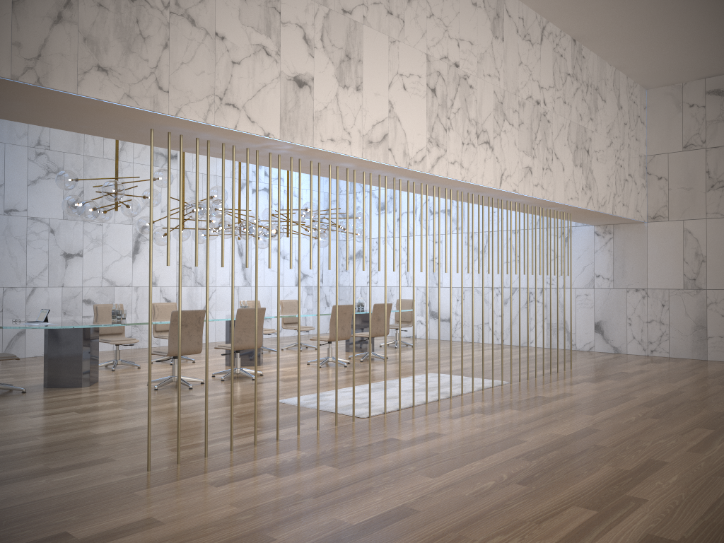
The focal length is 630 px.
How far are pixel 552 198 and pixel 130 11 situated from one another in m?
6.29

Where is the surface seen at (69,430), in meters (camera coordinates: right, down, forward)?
(-2.64, 1.44, 5.66)

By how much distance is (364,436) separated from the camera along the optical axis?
18.0ft

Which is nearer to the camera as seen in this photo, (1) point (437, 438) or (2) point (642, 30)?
(1) point (437, 438)

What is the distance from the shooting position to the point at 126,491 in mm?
4041

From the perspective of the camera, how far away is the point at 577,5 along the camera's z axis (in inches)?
324

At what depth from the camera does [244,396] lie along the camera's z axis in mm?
7374

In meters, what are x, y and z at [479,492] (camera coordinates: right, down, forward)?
(0.76, 1.42, 4.04)

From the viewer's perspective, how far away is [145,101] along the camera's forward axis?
418 cm

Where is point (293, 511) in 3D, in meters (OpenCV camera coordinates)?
(-0.41, 1.41, 3.69)

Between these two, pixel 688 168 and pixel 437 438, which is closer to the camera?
pixel 437 438

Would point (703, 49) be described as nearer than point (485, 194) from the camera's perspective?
No

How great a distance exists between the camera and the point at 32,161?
36.8ft

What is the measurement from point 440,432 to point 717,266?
25.6 ft

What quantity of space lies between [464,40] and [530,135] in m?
1.78

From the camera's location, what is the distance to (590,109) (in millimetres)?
9791

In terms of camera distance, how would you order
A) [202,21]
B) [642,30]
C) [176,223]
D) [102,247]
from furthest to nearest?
[176,223] → [102,247] → [642,30] → [202,21]

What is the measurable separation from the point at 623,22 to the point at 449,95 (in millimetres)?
3652

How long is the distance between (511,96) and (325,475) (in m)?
5.51

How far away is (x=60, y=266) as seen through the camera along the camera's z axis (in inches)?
455

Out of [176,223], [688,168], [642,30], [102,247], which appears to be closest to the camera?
[642,30]

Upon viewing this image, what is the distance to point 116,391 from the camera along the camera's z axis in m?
7.73

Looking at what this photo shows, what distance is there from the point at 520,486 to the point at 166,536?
224 centimetres
